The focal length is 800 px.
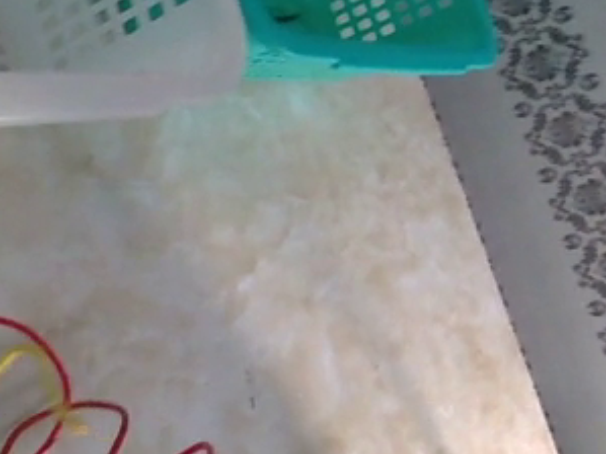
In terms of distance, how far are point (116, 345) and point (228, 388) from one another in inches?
2.93

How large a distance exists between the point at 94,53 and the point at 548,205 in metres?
0.484

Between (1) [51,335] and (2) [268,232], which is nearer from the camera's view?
(1) [51,335]

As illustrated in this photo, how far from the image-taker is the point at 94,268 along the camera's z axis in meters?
0.371

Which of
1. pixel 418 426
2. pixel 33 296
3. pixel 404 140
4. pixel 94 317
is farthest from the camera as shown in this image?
pixel 404 140

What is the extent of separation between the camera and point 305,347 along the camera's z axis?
0.476 metres

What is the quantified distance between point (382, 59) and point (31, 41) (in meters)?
0.176

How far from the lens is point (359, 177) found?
57.8 centimetres

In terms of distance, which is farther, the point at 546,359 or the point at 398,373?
the point at 546,359

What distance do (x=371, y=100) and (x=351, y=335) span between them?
0.651 ft

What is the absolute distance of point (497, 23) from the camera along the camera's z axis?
73.1 centimetres

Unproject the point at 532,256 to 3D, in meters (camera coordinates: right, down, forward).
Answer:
(0.197, 0.026, 0.743)

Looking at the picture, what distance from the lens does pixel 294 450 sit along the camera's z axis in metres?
0.442

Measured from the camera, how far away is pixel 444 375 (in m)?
0.586

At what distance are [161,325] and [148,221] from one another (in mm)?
55

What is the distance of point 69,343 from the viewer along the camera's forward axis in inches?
13.69

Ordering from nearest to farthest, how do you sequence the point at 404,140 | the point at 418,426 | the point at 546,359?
the point at 418,426 → the point at 404,140 → the point at 546,359

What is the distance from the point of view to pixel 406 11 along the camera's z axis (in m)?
0.565

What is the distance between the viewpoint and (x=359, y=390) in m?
0.504

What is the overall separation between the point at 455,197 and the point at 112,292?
1.230ft

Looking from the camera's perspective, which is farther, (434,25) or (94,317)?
(434,25)

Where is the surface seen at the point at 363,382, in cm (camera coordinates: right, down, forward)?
(3.7, 9.7, 51.0)

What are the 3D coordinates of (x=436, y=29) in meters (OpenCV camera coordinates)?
(0.086, -0.130, 0.553)
